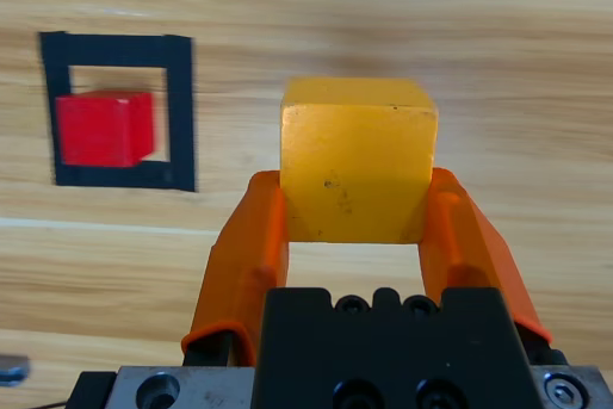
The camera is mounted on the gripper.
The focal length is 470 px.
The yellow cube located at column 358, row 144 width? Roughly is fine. 4 centimetres.
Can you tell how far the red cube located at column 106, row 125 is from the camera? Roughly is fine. 27 centimetres.
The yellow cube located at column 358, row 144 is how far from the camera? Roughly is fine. 12 centimetres.
